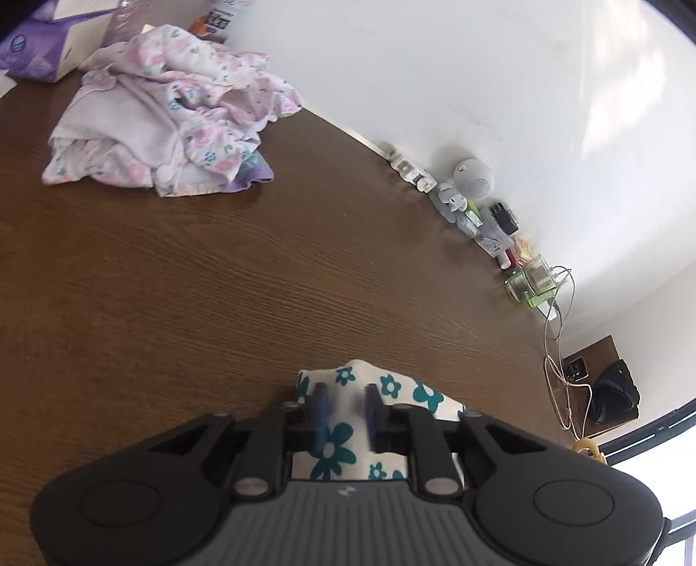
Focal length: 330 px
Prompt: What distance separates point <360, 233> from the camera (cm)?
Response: 35.6

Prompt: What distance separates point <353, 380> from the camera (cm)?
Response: 16.0

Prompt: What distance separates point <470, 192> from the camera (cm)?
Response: 56.8

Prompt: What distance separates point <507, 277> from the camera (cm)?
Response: 72.9

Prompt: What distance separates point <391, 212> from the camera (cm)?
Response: 44.2

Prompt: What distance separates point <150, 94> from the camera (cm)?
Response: 17.1

